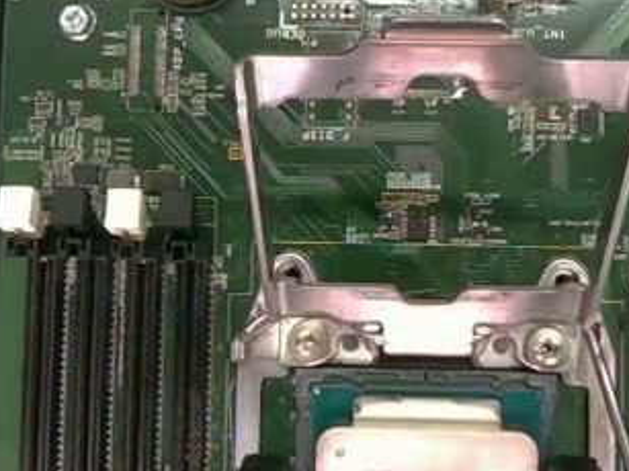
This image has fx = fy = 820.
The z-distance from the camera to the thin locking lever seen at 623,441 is 160 mm.
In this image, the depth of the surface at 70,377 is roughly 170 mm.
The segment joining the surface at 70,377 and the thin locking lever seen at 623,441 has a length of 111 mm.
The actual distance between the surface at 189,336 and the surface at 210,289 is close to 10 mm.
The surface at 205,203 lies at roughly 169 mm from the camera.
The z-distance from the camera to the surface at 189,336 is 168 mm.
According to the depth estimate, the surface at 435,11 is 164 mm from the camera.
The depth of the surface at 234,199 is 169 mm.
